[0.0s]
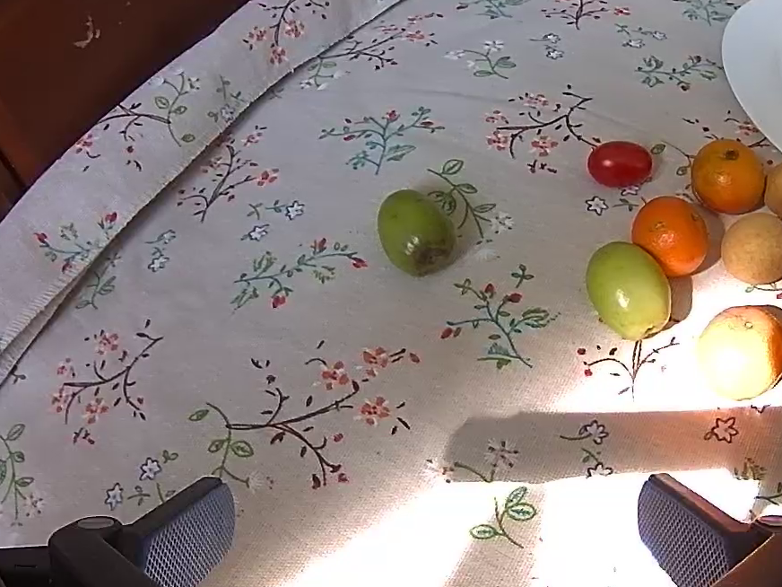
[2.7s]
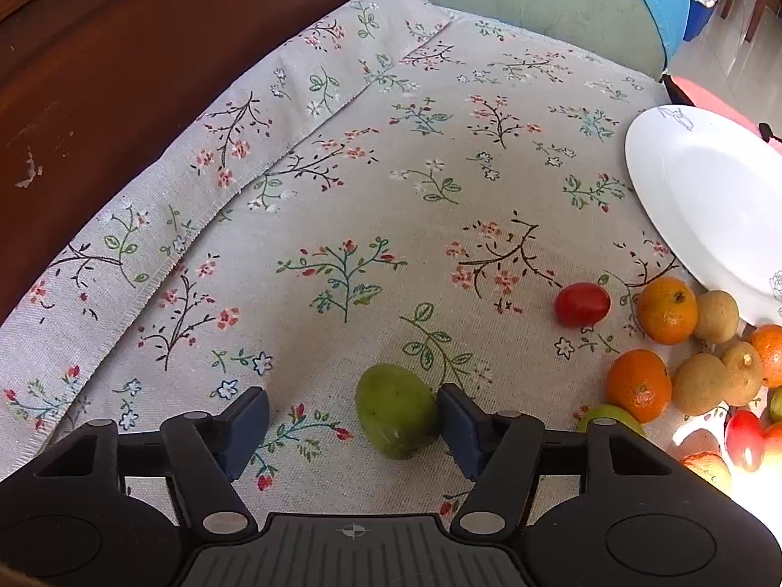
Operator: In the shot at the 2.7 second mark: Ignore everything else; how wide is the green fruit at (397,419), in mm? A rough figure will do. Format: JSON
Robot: {"result_mm": 29}
